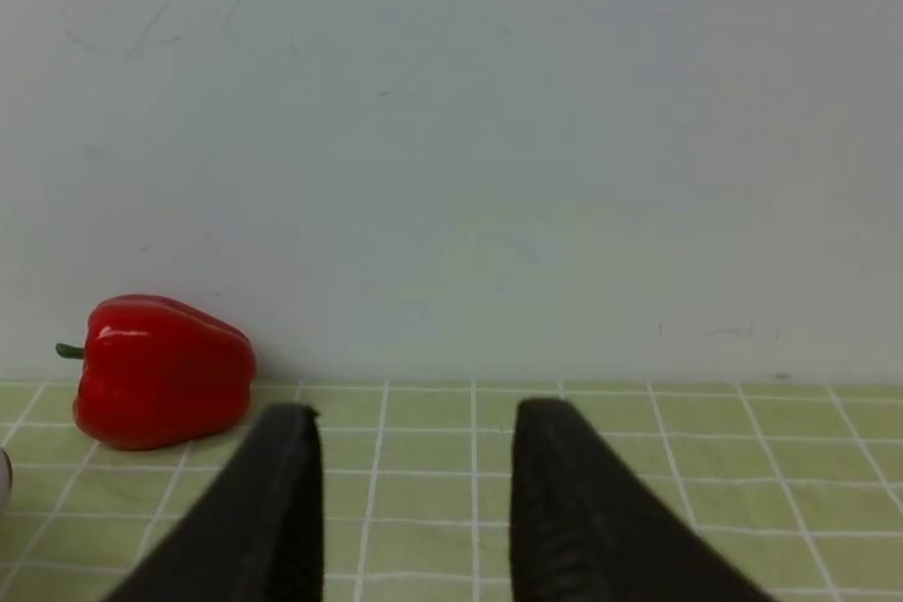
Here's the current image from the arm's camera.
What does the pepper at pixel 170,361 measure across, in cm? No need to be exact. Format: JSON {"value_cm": 9}
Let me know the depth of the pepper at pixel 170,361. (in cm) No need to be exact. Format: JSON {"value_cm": 55}
